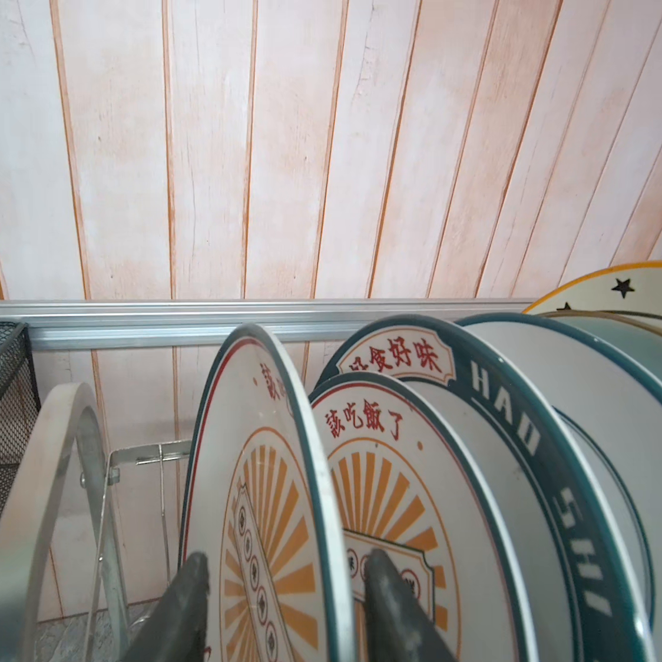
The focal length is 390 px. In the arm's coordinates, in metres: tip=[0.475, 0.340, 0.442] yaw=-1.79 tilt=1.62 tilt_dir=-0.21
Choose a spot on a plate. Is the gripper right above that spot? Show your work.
Plate: pixel (260, 502)
Spot straight below the gripper: (292, 573)
Gap right in the image: about -0.012 m
Gap up in the image: about 0.044 m
Image right, in the arm's axes = (cos(yaw), sin(yaw)) = (cos(-1.79), sin(-1.79)) = (-0.217, -0.976)
Image up, in the arm's axes = (-sin(yaw), cos(yaw)) = (0.976, -0.217)
Move = gap right * image right + gap up * image up = -0.012 * (-0.217, -0.976) + 0.044 * (0.976, -0.217) = (0.046, 0.002) m
Target = tip + move = (0.475, 0.340) + (0.046, 0.002) = (0.521, 0.342) m
Distance to move = sqrt(0.046^2 + 0.002^2) = 0.046 m
Lined up (within 0.02 m)? 0.046 >= 0.02, so no
